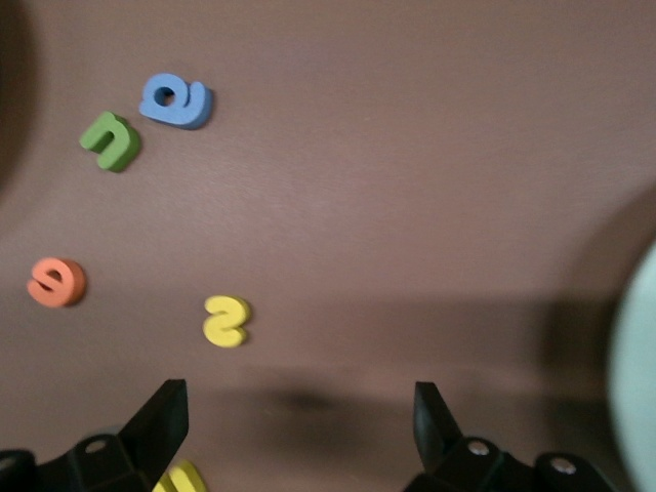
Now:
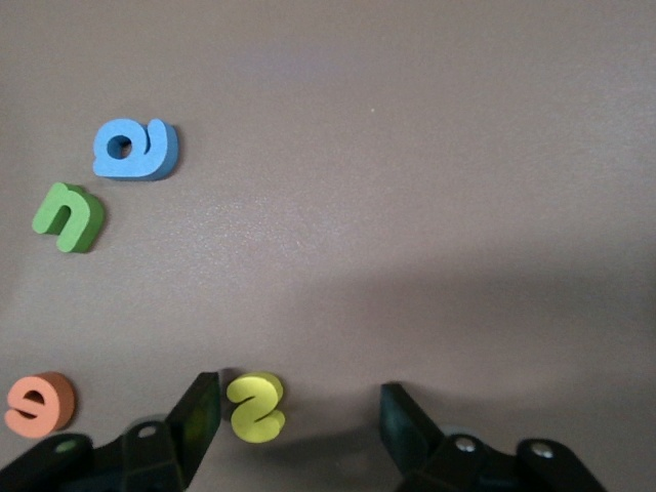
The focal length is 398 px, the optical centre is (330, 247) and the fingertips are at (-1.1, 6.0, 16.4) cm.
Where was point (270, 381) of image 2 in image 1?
[241, 304]
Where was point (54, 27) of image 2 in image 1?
out of view
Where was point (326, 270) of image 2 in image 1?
[302, 231]
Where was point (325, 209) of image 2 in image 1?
[312, 185]
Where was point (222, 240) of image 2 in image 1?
[228, 189]
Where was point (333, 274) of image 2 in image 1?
[307, 235]
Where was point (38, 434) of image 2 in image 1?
[52, 303]
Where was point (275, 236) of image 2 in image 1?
[269, 196]
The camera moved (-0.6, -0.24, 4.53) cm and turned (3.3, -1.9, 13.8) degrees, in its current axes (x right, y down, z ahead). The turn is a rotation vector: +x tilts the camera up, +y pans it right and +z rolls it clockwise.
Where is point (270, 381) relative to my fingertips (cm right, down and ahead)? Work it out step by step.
In image 1: (241, 304)
Lens distortion: small
Corrected for the turn = (241, 304) rotated by (-3.3, 1.9, -13.8) degrees = (273, 345)
Disparity in y = 345 - 381 = -36 px
Pixels from centre = 345 - 247 = 98 px
Depth = (focal length * move down - pixels from centre * move ahead) / disparity = (398 * (-0.24) - 98 * 4.53) / (-36) = (-95.52 - 443.94) / (-36) = -539.46 / (-36) = 15.0 cm
Right of the camera = (x - centre x) * depth / focal length = (270 - 330) * 15.0 / 398 = -2.3 cm
Down from the camera = (y - centre y) * depth / focal length = (381 - 247) * 15.0 / 398 = 5.1 cm
From the fingertips = (right, down, depth) - fingertips = (-2.3, 5.1, 15.0) - (-1.1, 6.0, 16.4) = (-1.2, -0.9, -1.4) cm
If I closed now, would that point be between the fingertips? maybe
